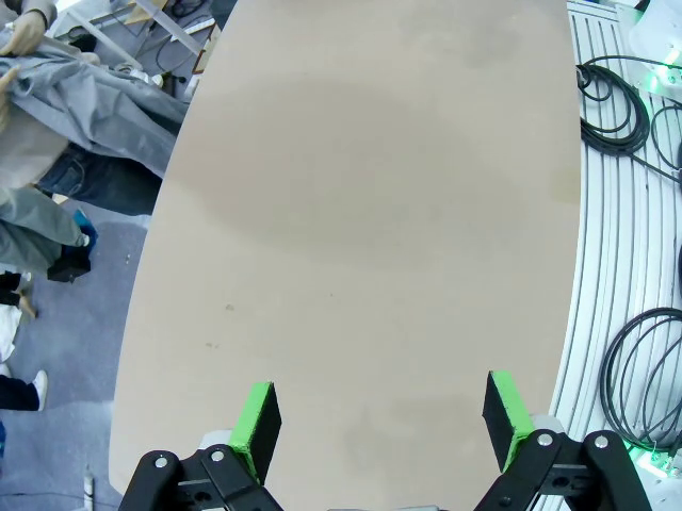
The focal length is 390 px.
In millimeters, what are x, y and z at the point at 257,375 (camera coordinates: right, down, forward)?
(-103, 143, 456)

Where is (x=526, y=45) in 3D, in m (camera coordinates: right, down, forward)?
(0.263, -0.302, 0.438)

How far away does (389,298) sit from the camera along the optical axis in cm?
43.0

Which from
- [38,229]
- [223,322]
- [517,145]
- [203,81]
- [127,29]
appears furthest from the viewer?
[127,29]

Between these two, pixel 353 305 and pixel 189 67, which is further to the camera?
pixel 189 67

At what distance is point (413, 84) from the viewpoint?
0.472m

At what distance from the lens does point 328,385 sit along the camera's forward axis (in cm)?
42.9

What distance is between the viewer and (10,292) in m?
1.639

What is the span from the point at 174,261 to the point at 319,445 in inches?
12.74

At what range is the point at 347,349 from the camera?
43.2 cm

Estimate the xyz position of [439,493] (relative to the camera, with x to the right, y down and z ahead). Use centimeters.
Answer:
(11.2, 26.4, 36.9)

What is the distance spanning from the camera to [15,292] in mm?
1722

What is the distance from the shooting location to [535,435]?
0.087 meters

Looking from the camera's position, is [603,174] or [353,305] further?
[603,174]

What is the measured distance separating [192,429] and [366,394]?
0.251 m

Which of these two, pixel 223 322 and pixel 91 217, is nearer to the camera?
pixel 223 322

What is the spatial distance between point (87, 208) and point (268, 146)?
72.72 inches

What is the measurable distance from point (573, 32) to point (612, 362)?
1.964 ft

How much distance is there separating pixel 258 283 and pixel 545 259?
0.345 metres

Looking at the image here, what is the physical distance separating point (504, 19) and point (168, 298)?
2.105ft

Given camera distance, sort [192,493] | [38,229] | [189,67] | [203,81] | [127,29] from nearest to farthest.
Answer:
[192,493] < [203,81] < [38,229] < [189,67] < [127,29]

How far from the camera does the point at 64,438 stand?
1.589 meters

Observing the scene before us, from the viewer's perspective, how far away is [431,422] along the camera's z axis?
39.0 centimetres
